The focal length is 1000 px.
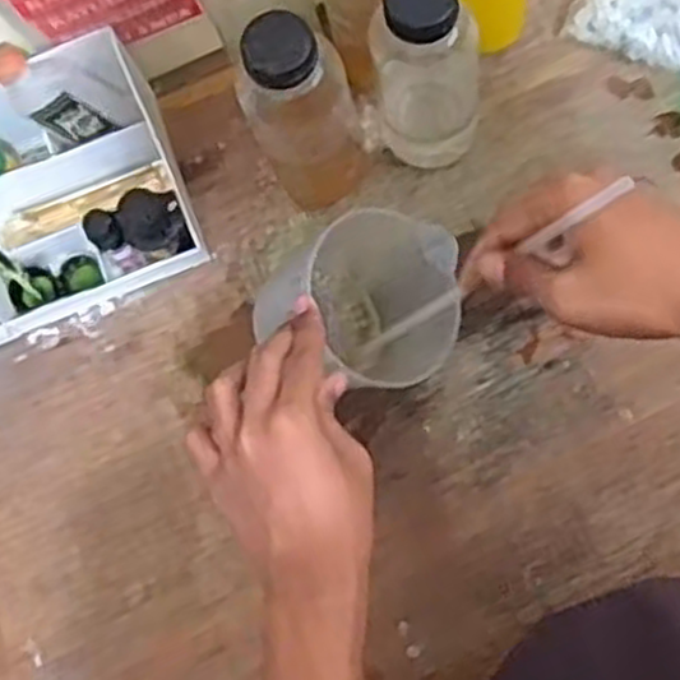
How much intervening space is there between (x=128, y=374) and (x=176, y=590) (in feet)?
0.469

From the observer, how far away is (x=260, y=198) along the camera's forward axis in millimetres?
700

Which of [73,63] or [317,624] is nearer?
[317,624]

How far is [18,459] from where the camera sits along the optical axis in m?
0.693

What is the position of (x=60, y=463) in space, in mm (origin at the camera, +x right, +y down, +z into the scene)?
(-188, 81, 689)

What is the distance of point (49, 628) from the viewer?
670mm

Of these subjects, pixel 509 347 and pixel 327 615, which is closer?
pixel 327 615

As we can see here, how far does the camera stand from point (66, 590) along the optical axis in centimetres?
66.3

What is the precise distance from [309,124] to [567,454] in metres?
0.267

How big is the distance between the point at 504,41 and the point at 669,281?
0.322 meters

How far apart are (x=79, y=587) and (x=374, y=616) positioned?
0.189 metres

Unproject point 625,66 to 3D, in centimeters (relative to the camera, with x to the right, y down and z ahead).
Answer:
(20.1, -19.2, 68.7)

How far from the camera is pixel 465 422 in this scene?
2.160ft

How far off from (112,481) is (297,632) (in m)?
0.247

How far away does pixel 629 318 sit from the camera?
0.427 metres

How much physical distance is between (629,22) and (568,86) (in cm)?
6.0

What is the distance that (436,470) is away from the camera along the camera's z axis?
651mm

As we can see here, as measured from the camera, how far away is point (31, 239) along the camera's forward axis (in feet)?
2.308

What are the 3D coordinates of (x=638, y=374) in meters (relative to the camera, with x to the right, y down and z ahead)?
(0.192, 0.021, 0.651)

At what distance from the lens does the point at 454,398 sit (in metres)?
0.662

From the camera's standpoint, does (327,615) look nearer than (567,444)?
Yes
